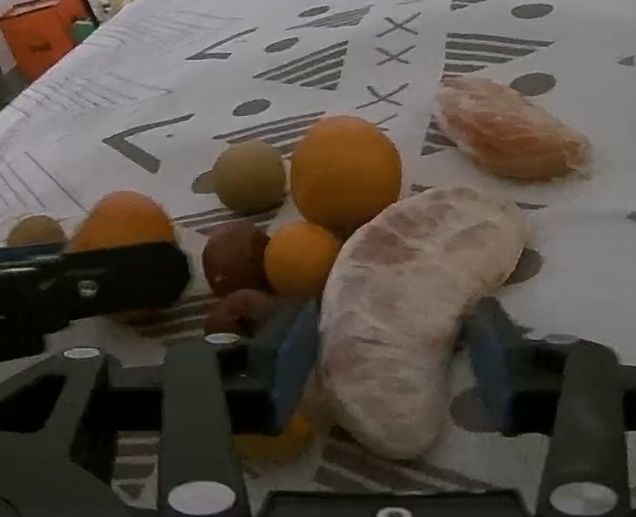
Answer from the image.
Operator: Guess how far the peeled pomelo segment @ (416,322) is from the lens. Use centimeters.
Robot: 14.5 cm.
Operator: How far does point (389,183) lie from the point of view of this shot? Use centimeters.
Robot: 19.7 cm.
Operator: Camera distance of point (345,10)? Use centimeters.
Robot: 33.6 cm.
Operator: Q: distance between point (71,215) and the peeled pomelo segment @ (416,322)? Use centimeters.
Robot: 18.8 cm.
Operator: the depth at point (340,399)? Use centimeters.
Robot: 15.1 cm.
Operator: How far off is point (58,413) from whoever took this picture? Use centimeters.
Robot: 7.7 cm.
